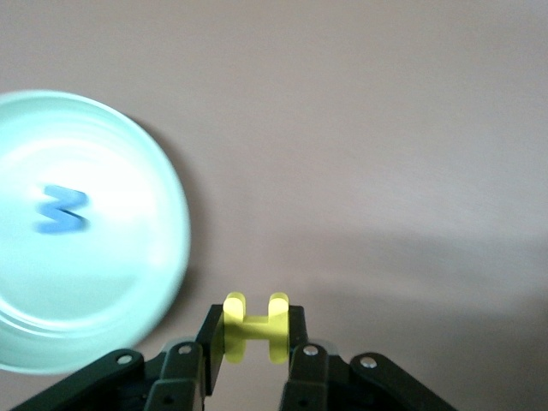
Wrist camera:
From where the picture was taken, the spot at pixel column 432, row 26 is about 270 mm away.
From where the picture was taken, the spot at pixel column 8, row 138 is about 246 mm away.
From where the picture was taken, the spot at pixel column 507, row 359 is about 268 mm away.
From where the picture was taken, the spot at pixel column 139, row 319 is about 240 mm away.
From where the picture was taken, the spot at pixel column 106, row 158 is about 252 mm away.
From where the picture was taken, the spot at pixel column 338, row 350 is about 263 mm away.
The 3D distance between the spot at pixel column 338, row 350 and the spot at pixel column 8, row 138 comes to 300 mm.
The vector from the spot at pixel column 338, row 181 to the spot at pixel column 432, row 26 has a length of 150 mm.
